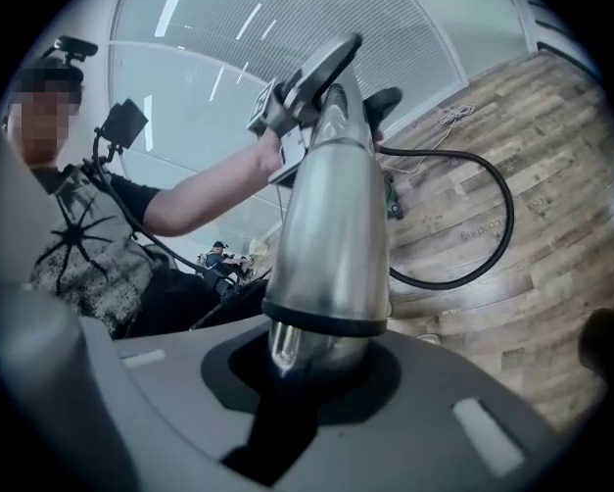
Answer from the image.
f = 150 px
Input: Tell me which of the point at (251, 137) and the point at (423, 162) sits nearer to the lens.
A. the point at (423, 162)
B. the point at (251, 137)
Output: A
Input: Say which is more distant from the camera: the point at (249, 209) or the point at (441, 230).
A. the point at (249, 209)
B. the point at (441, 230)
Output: A
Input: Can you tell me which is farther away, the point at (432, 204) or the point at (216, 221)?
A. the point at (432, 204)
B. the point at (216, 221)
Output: B
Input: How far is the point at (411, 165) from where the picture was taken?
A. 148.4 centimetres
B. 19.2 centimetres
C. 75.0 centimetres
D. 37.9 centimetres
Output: C
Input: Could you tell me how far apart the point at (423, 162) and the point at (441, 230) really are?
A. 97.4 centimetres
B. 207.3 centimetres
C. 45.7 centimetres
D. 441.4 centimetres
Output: C
